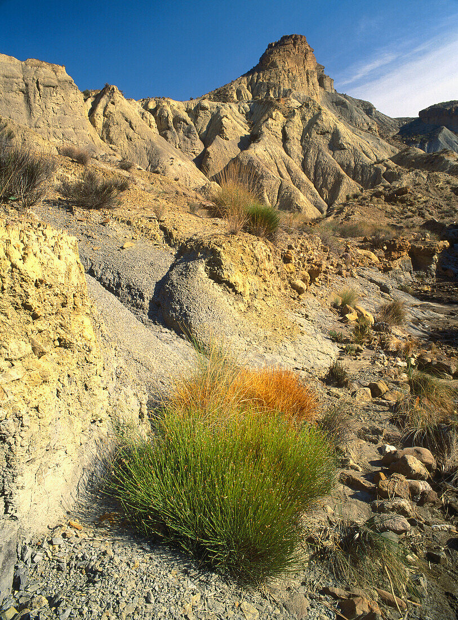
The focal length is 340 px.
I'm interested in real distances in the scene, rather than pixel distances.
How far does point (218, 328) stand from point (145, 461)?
8.42 ft

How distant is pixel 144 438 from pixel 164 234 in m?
4.25

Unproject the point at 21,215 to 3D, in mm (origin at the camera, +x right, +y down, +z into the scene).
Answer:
(-2758, -1259, 4488)

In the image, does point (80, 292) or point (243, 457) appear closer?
point (243, 457)

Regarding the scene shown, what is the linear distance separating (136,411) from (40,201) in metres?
4.16

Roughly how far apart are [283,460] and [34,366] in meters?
2.02

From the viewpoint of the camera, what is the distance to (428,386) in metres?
4.73

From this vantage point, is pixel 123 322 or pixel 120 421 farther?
pixel 123 322

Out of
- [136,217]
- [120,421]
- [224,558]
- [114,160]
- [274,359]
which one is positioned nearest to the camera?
[224,558]

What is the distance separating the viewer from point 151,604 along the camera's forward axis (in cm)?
176

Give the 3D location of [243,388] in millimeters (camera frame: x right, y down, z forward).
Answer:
(155, 828, 3590)

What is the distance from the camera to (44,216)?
17.7 feet

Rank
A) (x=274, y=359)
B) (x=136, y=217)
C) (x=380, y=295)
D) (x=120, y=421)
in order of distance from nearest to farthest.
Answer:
(x=120, y=421) → (x=274, y=359) → (x=136, y=217) → (x=380, y=295)

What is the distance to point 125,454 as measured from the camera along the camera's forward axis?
104 inches

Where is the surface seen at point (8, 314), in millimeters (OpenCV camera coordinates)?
(-1647, 32, 2523)

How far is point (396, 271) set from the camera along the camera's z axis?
11.5 metres

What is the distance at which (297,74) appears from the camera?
39.2 m

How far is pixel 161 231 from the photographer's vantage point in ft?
20.7

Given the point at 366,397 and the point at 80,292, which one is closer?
the point at 80,292

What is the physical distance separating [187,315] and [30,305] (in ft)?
7.77

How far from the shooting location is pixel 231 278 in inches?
217

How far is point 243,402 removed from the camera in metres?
3.41

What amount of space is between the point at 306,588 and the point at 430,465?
2.01 meters
